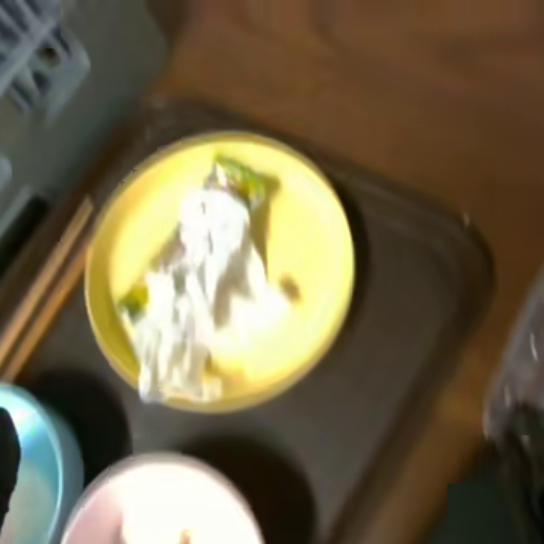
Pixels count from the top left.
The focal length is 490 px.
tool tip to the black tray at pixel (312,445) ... 9 inches
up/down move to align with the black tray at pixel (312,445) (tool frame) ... down by 6 inches
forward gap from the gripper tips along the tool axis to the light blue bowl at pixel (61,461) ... 6 inches
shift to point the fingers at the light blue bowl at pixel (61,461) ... left by 4 inches; down by 6 inches
